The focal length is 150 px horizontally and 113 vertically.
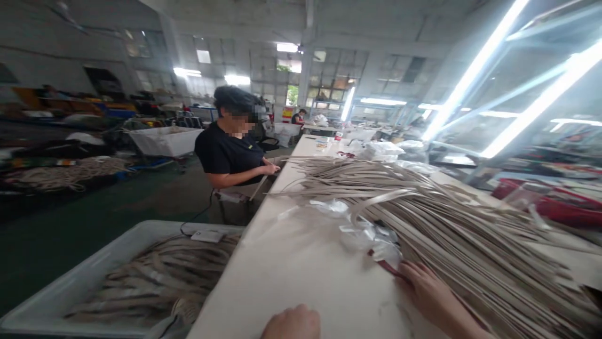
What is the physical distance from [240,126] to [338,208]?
0.80m

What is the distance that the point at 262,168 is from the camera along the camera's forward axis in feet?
2.86

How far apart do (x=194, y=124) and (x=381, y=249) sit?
17.403 ft

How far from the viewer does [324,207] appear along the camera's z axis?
51.5cm

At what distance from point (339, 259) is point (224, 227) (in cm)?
77.2

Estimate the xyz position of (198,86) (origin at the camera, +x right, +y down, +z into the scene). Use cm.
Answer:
(-522.3, -565.4, 738.8)

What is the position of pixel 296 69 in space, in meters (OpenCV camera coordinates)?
(-0.279, -6.721, 7.335)

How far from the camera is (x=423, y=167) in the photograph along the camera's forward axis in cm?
115.4

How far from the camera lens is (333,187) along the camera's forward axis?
620 mm

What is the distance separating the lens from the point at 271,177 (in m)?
1.12

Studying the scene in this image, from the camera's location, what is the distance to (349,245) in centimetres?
43.3

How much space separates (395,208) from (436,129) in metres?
1.46

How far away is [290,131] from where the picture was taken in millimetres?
4282

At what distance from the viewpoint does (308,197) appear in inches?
24.20

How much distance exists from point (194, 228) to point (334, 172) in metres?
0.89

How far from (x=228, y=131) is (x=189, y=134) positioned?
1.73 meters

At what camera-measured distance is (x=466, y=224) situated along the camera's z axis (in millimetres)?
482

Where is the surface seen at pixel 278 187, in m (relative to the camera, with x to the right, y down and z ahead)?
(-0.117, 0.100, 0.706)
